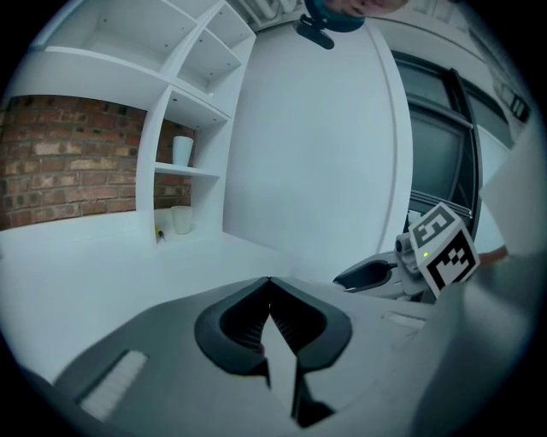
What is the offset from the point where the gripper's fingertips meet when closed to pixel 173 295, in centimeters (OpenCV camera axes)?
(-19.5, 9.9, 7.8)

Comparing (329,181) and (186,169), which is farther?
(329,181)

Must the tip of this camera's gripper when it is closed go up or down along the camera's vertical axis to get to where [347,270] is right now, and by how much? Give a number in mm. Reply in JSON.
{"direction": "down", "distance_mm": 40}

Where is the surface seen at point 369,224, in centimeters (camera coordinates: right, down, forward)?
(51.8, 4.0, 58.1)

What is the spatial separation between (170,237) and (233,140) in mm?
817

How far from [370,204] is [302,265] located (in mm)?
525

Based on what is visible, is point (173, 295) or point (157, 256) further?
point (157, 256)

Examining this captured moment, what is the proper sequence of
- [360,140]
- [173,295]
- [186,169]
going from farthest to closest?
[360,140], [186,169], [173,295]

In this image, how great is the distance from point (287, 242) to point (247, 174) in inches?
20.89

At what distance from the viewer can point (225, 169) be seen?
0.515 m

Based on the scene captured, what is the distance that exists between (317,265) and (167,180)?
97.2 cm

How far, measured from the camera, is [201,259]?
1.078 feet

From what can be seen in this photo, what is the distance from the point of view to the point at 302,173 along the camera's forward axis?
0.701m

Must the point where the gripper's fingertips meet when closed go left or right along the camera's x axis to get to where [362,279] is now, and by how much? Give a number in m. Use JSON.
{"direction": "right", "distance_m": 0.150}

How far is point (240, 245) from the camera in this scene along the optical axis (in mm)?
471

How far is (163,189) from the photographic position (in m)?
0.551

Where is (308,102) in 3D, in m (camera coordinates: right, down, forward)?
(0.227, -0.698, 0.622)

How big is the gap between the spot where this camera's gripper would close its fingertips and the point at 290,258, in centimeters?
33.2

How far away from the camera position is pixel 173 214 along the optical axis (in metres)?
0.403

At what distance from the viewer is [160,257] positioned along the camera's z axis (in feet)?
0.938

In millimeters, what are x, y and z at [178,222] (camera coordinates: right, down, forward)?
(-339, 22, 413)

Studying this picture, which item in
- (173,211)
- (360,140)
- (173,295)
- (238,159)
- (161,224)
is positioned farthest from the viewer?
(238,159)

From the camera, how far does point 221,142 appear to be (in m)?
0.484

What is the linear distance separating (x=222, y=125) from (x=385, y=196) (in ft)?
2.783

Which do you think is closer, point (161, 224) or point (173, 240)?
point (173, 240)

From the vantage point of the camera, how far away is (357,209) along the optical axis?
0.601 m

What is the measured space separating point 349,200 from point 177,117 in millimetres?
901
